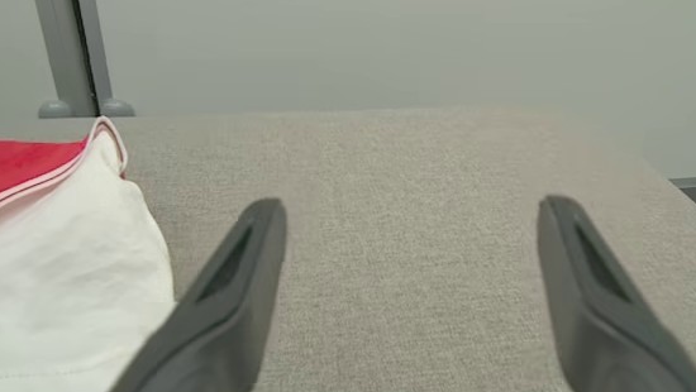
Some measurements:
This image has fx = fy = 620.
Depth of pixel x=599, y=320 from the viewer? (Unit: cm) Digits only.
8.0
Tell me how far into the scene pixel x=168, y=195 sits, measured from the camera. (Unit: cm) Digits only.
37.3
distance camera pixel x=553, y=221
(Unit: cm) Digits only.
10.0
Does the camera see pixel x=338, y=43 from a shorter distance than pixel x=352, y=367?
no
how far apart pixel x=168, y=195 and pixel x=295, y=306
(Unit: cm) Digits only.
12.4
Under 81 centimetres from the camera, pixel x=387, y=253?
yes
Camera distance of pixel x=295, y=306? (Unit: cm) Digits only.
29.3
